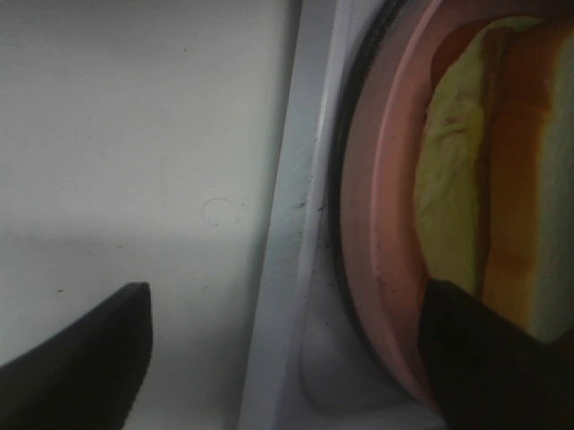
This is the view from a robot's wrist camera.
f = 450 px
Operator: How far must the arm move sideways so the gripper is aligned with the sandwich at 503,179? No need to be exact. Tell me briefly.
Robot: Around 90 mm to the right.
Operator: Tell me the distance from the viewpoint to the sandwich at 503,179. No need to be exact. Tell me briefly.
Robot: Maybe 185 mm.
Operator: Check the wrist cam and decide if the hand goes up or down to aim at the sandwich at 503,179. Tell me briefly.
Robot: Up, as the camera sees it.
